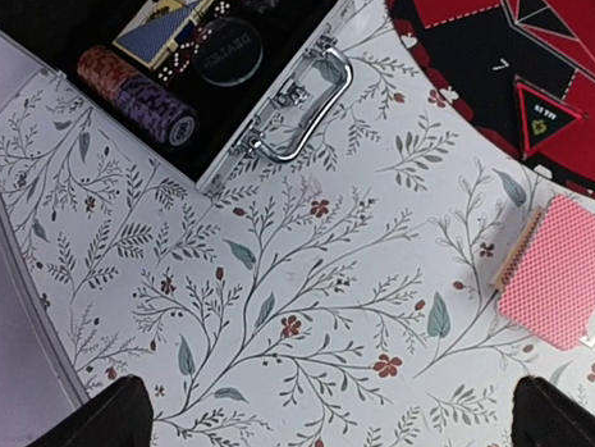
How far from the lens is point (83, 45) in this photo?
0.36 m

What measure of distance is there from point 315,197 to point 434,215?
9.0cm

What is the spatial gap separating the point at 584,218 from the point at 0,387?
500 millimetres

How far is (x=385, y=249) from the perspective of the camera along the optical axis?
1.022ft

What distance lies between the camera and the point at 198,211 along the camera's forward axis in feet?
1.14

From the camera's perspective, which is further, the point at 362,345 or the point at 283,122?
the point at 283,122

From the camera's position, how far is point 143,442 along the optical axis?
0.10 metres

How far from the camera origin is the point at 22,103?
1.385 feet

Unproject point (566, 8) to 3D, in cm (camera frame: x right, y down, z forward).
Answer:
(24.0, -19.0, 30.5)

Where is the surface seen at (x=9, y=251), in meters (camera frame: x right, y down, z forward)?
(-0.334, 0.039, 0.432)

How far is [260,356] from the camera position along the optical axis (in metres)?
0.32

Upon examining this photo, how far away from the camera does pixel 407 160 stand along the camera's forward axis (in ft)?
1.04

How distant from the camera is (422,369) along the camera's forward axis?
0.29m

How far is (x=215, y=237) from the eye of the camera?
34.1 centimetres

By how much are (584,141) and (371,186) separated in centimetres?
17.6

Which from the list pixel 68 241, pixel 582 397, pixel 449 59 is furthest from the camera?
pixel 68 241

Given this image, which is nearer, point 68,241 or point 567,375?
point 567,375

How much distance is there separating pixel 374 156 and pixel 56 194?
0.30 m

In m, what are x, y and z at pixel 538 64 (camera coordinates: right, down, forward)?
(0.198, -0.128, 0.304)

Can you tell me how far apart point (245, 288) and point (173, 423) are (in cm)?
13.0

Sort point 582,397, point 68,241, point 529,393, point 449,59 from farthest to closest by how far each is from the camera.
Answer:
1. point 68,241
2. point 449,59
3. point 582,397
4. point 529,393

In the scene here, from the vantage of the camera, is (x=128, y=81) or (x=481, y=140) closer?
(x=481, y=140)

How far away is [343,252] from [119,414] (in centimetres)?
24.4
